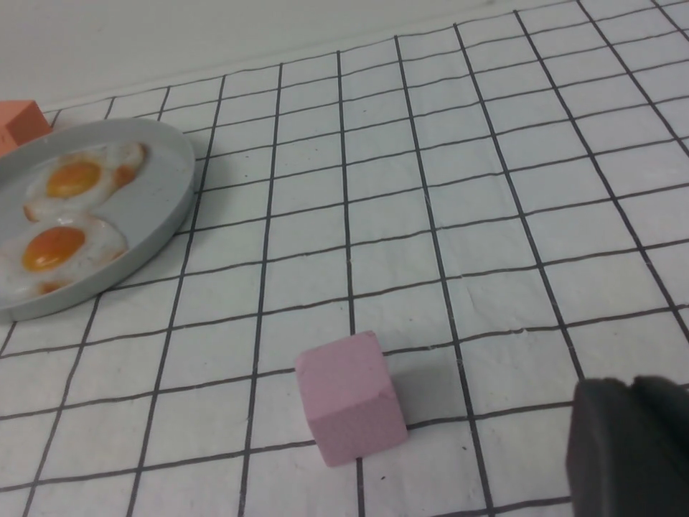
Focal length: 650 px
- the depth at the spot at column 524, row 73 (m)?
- 0.448m
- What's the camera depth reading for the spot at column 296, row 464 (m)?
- 0.268m
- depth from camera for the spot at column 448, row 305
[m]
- 0.312m
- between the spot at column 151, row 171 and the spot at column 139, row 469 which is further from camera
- the spot at column 151, row 171
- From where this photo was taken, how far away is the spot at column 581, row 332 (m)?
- 0.284m
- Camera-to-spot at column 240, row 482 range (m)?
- 0.268m
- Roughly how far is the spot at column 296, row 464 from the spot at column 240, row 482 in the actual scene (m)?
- 0.024m
